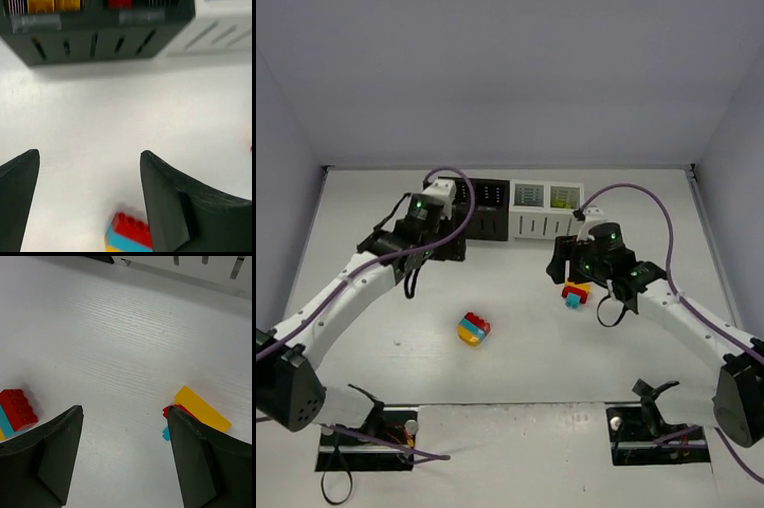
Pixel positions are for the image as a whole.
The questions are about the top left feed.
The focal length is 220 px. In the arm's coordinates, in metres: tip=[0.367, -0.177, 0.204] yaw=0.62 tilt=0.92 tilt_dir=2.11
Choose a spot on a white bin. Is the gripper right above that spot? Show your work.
White bin: at (236, 17)
Spot straight below the gripper: (79, 144)
Offset right in the picture ≈ 0.154 m
Offset up in the picture ≈ 0.132 m
Picture right, in the arm's axes = (cos(yaw), sin(yaw)) = (cos(0.62), sin(0.62)) = (0.814, 0.581)
Picture up, in the arm's axes = (-sin(yaw), cos(yaw)) = (-0.581, 0.814)
Move = offset right * picture right + offset up * picture up = 0.154 * (0.814, 0.581) + 0.132 * (-0.581, 0.814) = (0.049, 0.197) m
Goal = tip + move = (0.367, -0.177) + (0.049, 0.197) = (0.416, 0.020) m
Distance to move = sqrt(0.049^2 + 0.197^2) = 0.203 m
Lined up (within 0.02 m)? 0.203 >= 0.02, so no
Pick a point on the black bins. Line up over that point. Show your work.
Black bins: at (93, 28)
Spot straight below the gripper: (79, 144)
Offset right in the picture ≈ 0.009 m
Offset up in the picture ≈ 0.114 m
Picture right, in the arm's axes = (cos(yaw), sin(yaw)) = (cos(0.62), sin(0.62)) = (0.814, 0.581)
Picture up, in the arm's axes = (-sin(yaw), cos(yaw)) = (-0.581, 0.814)
Move = offset right * picture right + offset up * picture up = 0.009 * (0.814, 0.581) + 0.114 * (-0.581, 0.814) = (-0.059, 0.098) m
Goal = tip + move = (0.367, -0.177) + (-0.059, 0.098) = (0.308, -0.079) m
Distance to move = sqrt((-0.059)^2 + 0.098^2) = 0.114 m
Lined up before the move (within 0.02 m)? 0.114 >= 0.02, so no
